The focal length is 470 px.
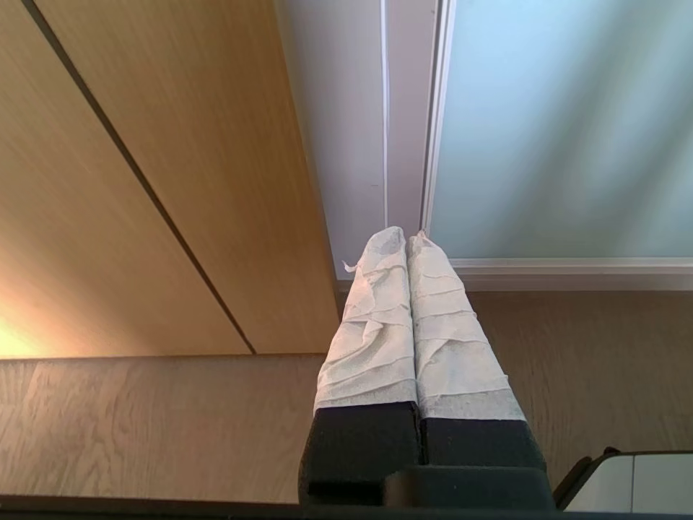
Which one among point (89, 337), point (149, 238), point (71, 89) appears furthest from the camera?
point (89, 337)

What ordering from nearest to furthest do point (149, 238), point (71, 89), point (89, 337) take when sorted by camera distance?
point (71, 89)
point (149, 238)
point (89, 337)

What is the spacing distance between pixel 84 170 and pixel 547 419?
73.7 cm

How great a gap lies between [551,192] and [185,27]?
548 millimetres

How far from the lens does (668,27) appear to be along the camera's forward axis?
464 millimetres

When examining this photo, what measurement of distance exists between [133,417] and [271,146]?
2.043ft

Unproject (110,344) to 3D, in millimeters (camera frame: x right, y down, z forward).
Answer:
(-386, 138, 772)

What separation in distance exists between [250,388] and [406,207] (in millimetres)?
416

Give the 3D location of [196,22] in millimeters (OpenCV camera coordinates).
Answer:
(-98, -155, 309)

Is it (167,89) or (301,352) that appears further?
(301,352)

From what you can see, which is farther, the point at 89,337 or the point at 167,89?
the point at 89,337

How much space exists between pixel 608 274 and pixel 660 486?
1.482 feet

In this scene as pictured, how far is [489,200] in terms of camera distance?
697 millimetres

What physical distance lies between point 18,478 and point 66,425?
0.10 m

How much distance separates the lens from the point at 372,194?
0.64 m

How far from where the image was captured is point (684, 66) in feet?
1.64

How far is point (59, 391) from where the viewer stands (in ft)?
2.75

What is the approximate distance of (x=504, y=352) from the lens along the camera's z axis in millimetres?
819

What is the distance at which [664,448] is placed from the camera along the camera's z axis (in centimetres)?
71.7

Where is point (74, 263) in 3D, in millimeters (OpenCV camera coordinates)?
(-321, 5, 559)

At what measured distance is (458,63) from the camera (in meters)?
0.51

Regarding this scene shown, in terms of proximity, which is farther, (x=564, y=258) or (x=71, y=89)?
(x=564, y=258)

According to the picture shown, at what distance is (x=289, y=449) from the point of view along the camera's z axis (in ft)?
2.49
